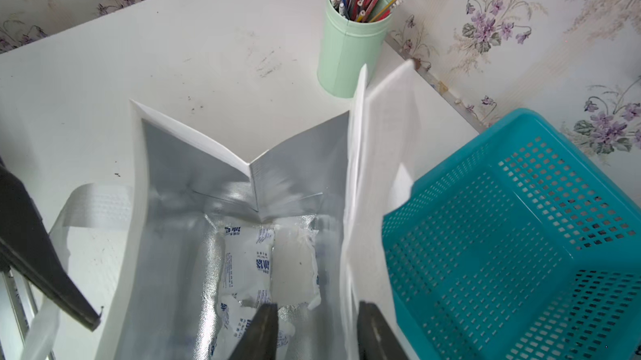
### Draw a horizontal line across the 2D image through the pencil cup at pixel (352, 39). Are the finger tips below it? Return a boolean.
True.

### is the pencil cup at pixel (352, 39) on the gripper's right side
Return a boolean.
true

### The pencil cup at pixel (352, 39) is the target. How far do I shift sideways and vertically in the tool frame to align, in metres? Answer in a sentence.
The in-plane displacement from the gripper axis to the pencil cup at pixel (352, 39) amounts to 0.054 metres right and 0.061 metres up.

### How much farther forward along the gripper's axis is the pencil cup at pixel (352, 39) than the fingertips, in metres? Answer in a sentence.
The forward distance from the fingertips along the tool axis to the pencil cup at pixel (352, 39) is 0.375 metres.

